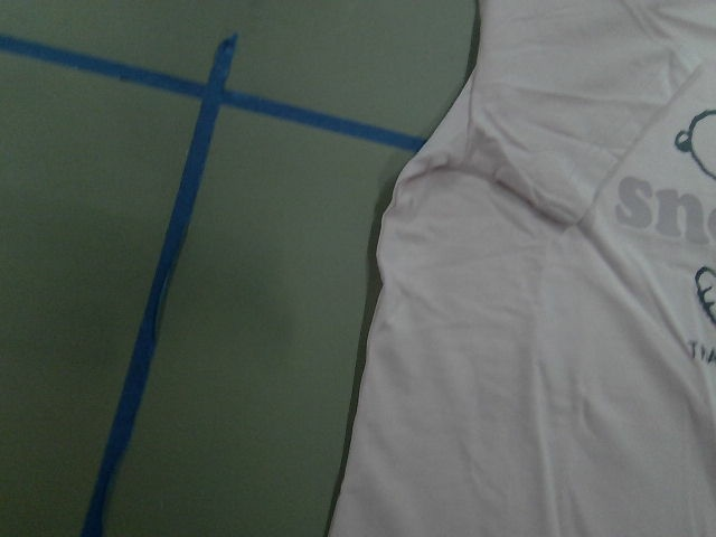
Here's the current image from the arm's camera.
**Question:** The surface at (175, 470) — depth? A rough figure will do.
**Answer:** The camera is separated from the surface at (175, 470) by 244 mm.

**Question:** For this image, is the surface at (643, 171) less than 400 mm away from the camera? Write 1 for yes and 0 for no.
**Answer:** 1

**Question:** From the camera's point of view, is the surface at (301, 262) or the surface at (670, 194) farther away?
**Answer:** Of the surface at (670, 194) and the surface at (301, 262), the more remote from the camera is the surface at (670, 194).

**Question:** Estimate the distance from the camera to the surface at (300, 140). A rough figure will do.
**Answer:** The range from the camera to the surface at (300, 140) is 278 mm.

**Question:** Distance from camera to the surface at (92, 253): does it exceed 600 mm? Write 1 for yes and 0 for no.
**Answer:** 0

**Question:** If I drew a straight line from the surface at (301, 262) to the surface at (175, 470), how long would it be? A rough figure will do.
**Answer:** The straight-line distance between the surface at (301, 262) and the surface at (175, 470) is 115 mm.

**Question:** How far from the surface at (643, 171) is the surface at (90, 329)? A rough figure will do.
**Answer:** The distance of the surface at (90, 329) from the surface at (643, 171) is about 316 mm.

